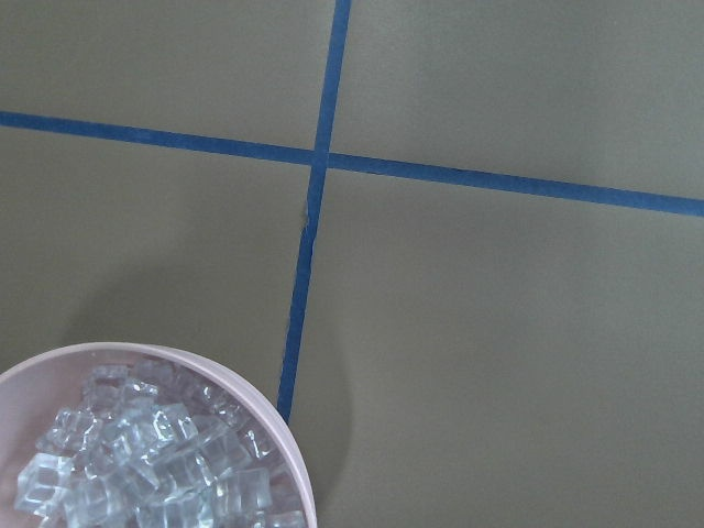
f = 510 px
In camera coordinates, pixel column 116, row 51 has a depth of 34.4cm.
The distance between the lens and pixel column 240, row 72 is 33.7cm.
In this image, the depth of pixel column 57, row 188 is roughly 34.8cm.
